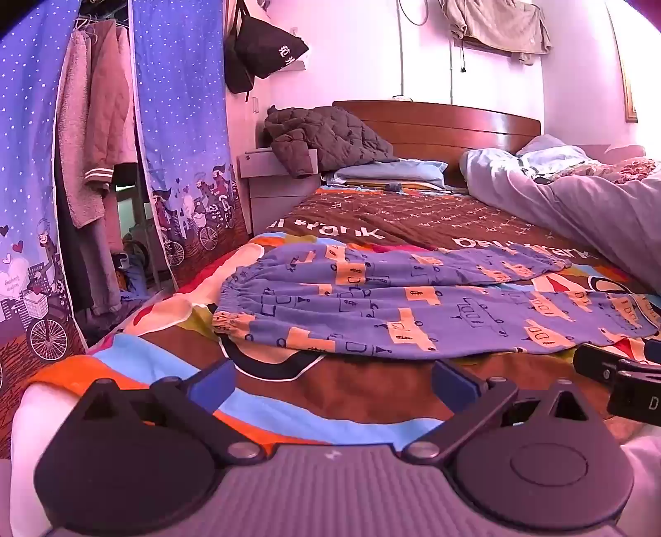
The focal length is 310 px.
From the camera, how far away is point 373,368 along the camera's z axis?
237mm

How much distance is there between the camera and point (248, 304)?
0.30 metres

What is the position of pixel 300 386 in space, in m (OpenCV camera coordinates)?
(-0.026, 0.076, 0.224)

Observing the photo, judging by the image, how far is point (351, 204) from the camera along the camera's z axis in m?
0.97

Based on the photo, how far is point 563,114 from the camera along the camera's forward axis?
4.293 ft

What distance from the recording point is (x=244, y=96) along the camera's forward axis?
135.6cm

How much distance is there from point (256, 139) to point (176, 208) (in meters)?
0.96

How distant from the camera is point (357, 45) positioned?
1.56 metres

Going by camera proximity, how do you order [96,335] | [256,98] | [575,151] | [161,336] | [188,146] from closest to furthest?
[161,336]
[96,335]
[188,146]
[575,151]
[256,98]

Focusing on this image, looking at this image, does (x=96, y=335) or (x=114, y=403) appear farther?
(x=96, y=335)

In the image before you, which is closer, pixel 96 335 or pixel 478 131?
pixel 96 335

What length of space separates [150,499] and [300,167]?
145.0cm

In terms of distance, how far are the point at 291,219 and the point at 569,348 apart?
623mm

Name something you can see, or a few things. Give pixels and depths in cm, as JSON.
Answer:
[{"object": "blue curtain wardrobe", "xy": [181, 145], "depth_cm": 85.5}, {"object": "wooden headboard", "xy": [455, 124], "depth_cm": 162.8}, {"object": "grey duvet", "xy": [578, 203], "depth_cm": 60.9}, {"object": "colourful patterned bedspread", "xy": [288, 397], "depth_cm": 21.5}, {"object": "brown jacket", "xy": [326, 136], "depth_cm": 139.0}]

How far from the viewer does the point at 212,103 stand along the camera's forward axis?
0.98m

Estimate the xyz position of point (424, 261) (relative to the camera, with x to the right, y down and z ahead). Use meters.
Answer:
(0.153, -0.043, 0.501)

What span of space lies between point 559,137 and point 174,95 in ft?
6.98

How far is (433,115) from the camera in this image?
163.2 centimetres
